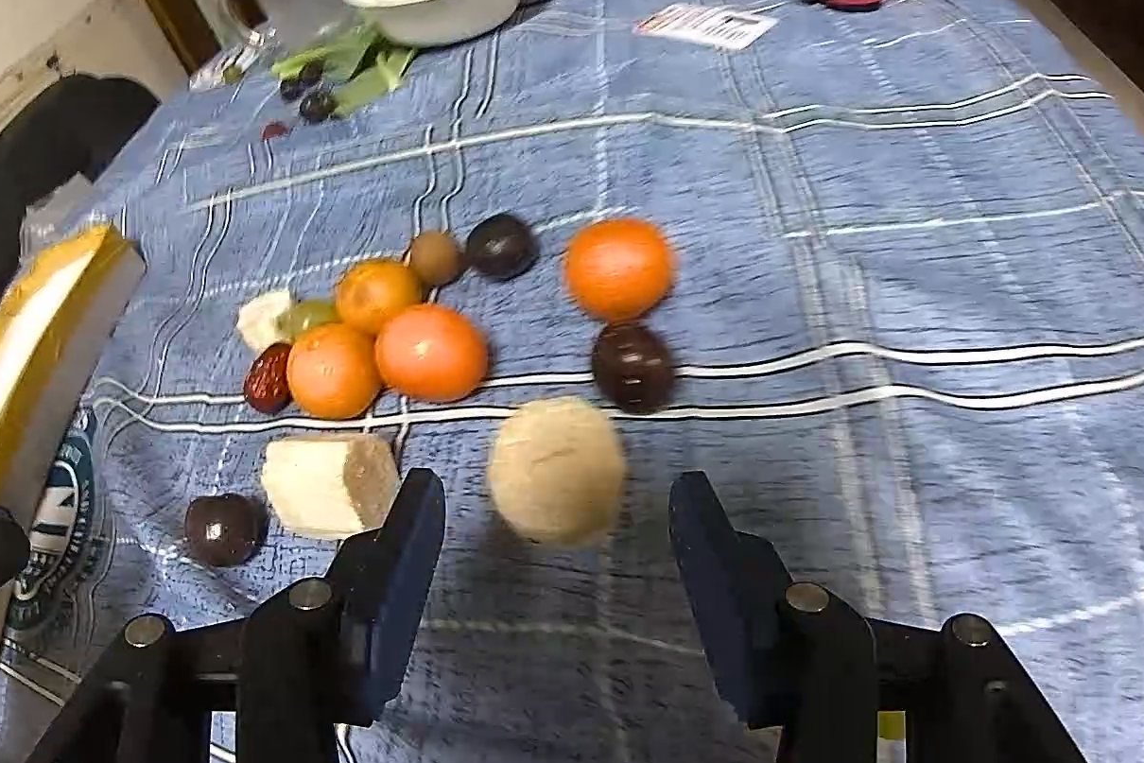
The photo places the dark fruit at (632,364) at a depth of 16 cm.
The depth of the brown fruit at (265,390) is 20 cm.
